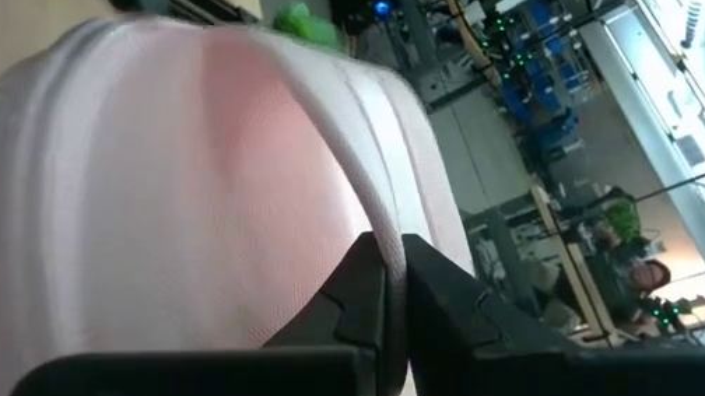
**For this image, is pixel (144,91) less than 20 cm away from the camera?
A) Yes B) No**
A) Yes

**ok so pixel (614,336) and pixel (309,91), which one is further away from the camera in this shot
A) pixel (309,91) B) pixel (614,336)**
B) pixel (614,336)

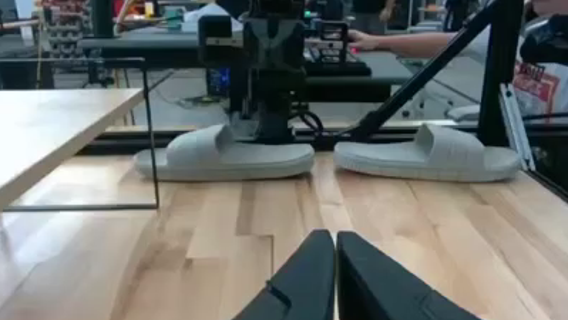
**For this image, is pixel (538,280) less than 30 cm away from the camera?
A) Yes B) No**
B) No

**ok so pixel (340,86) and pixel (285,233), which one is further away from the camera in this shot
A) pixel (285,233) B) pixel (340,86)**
B) pixel (340,86)

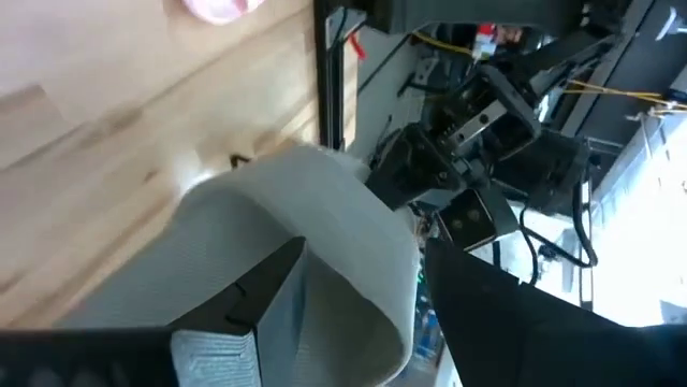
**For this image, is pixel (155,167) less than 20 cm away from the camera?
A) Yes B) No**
B) No

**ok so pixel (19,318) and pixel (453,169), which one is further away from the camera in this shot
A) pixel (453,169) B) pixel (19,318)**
B) pixel (19,318)

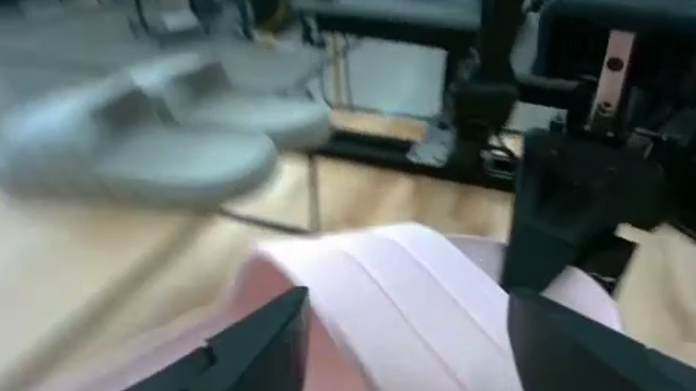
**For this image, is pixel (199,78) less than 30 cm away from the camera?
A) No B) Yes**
A) No

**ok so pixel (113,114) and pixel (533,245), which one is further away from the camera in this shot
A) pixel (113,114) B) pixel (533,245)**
A) pixel (113,114)

